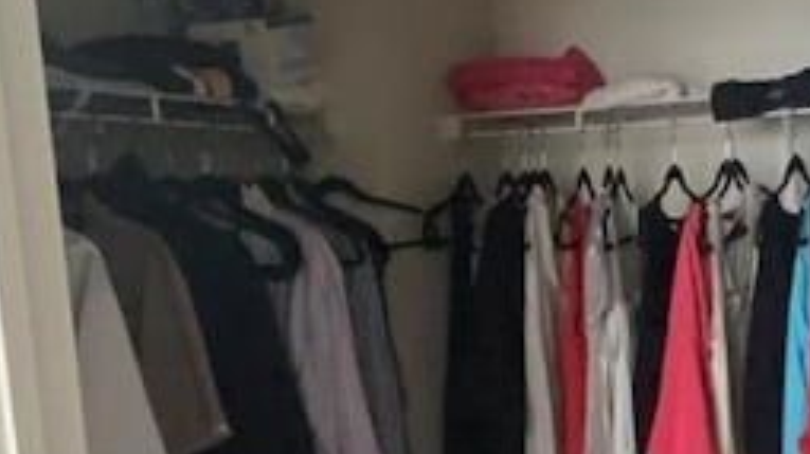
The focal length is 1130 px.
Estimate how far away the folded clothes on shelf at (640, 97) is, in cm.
235.7
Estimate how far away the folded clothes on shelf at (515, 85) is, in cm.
245.3
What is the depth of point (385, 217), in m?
2.281
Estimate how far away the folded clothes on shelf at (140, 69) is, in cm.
191.4
